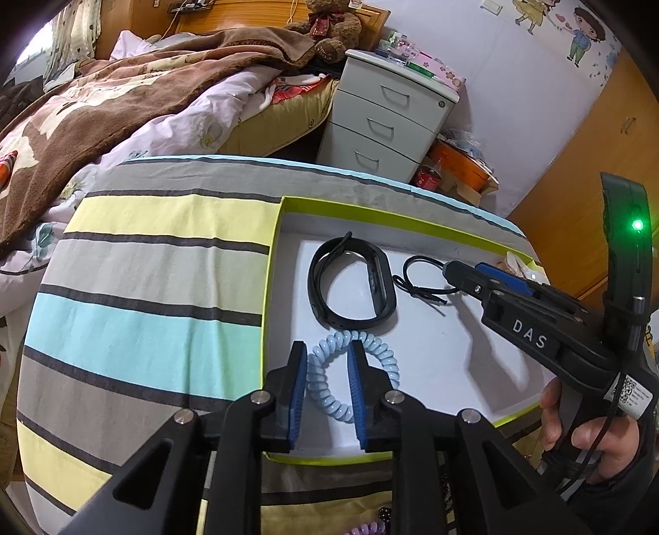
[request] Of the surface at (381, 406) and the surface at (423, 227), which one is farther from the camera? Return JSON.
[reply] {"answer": "surface at (423, 227)"}
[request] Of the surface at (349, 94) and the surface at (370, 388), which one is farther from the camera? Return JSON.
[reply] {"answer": "surface at (349, 94)"}
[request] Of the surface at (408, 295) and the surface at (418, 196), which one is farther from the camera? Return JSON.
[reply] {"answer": "surface at (418, 196)"}
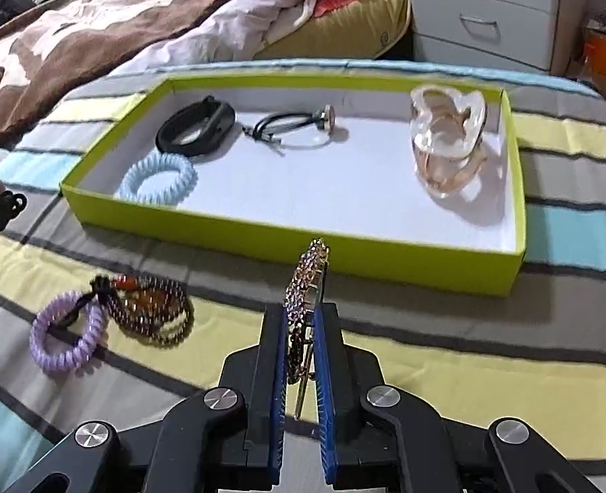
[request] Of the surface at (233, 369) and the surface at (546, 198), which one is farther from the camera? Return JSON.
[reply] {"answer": "surface at (546, 198)"}
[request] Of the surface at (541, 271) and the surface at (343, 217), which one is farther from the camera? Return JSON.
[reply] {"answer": "surface at (343, 217)"}
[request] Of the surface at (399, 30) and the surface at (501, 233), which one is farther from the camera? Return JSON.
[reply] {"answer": "surface at (399, 30)"}
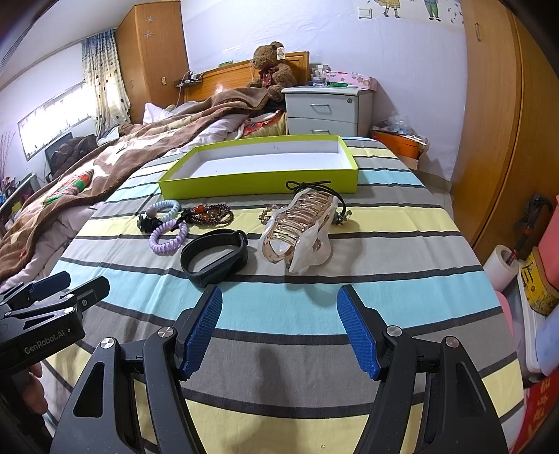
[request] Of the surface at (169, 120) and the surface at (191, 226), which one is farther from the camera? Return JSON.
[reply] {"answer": "surface at (169, 120)"}
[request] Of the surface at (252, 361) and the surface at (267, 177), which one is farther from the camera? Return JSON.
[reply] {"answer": "surface at (267, 177)"}
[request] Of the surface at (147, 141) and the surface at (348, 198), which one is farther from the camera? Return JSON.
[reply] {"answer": "surface at (147, 141)"}
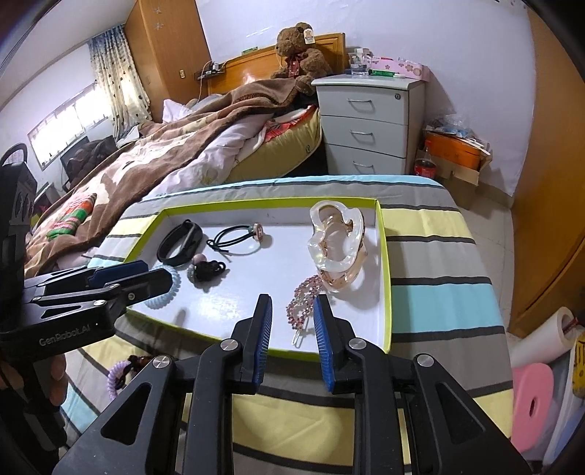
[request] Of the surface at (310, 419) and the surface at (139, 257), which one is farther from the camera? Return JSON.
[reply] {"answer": "surface at (139, 257)"}
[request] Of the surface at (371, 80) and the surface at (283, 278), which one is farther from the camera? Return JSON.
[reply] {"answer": "surface at (371, 80)"}
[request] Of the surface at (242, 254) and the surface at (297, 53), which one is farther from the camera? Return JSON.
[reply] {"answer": "surface at (297, 53)"}
